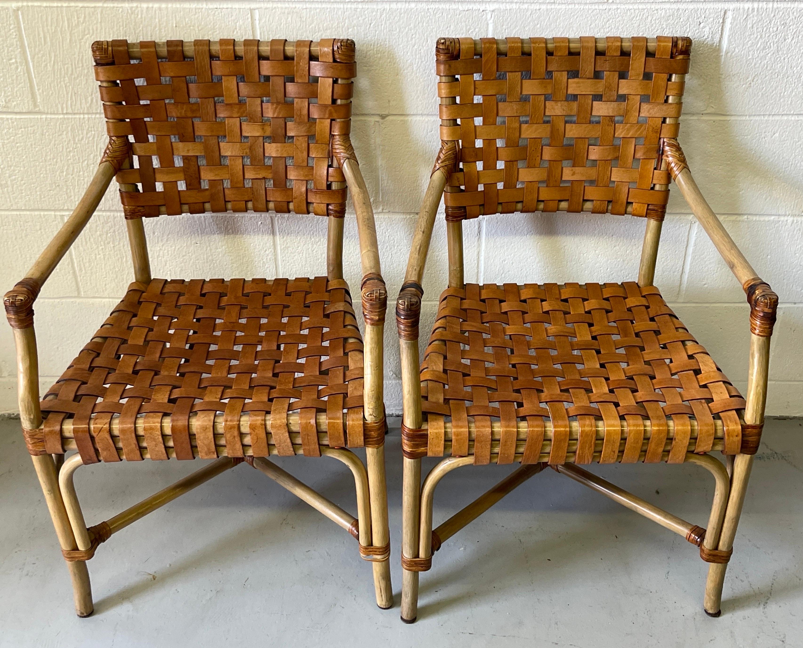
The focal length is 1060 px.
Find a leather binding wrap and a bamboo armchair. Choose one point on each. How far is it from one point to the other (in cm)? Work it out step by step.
Leather binding wrap: at (761, 307), depth ≈ 161.5 cm
Bamboo armchair: at (568, 330), depth ≈ 183.1 cm
Gap across the image ≈ 26.1 cm
Depth gap = 183.1 − 161.5 = 21.6 cm
Straight-line distance = √(gap across the image² + depth gap²) = √(26.1² + 21.6²) = 33.9 cm
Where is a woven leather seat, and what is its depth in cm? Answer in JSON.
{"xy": [215, 373], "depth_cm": 173.5}
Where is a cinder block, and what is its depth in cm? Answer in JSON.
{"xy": [109, 24], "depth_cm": 189.4}
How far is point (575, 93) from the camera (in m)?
1.85
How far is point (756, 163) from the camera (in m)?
2.00
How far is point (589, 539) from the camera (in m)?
1.99
